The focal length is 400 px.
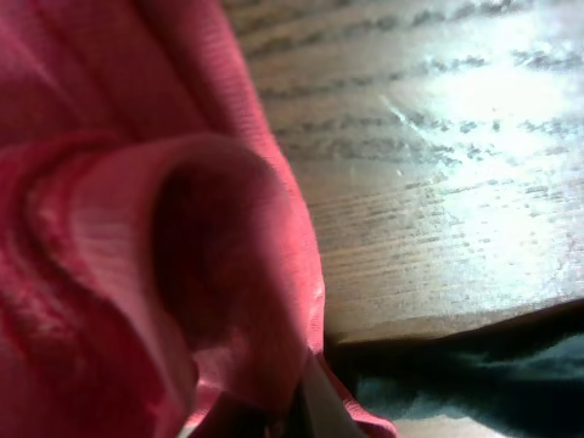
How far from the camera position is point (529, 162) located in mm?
62

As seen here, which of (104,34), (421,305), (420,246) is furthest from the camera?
(421,305)

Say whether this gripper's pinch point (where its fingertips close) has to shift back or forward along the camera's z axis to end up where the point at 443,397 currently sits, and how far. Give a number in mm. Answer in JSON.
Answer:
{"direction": "forward", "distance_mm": 23}

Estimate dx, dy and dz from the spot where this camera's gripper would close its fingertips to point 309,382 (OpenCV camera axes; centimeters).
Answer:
(0.7, -0.5, -2.4)

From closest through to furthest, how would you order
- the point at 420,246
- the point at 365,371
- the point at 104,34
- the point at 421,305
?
the point at 104,34, the point at 420,246, the point at 421,305, the point at 365,371

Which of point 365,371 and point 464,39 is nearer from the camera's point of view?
point 464,39

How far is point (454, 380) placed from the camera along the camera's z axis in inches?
4.66

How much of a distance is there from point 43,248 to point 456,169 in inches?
2.59

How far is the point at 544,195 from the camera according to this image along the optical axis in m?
0.068

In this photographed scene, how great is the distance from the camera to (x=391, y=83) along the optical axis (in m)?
0.050

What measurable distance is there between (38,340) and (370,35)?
0.073 metres

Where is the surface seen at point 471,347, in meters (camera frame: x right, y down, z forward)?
(0.051, 0.036, 0.114)

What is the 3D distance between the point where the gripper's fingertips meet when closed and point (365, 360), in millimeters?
41

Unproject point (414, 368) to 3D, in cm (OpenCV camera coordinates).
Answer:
(3.7, 4.5, 12.0)

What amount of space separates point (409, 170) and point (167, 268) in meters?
0.044

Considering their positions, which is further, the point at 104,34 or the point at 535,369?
the point at 535,369

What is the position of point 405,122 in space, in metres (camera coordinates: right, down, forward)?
(0.016, -0.013, 0.055)

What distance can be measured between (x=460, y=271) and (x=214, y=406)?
5.7 centimetres

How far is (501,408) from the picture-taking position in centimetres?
11.5

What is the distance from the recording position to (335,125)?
0.055m

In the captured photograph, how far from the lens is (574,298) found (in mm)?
98

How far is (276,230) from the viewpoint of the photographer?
0.221ft

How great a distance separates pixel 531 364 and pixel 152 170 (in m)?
0.113

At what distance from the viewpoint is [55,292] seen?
6.5 cm

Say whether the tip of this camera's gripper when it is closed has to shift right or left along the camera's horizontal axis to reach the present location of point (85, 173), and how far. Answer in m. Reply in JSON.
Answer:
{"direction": "left", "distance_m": 0.025}
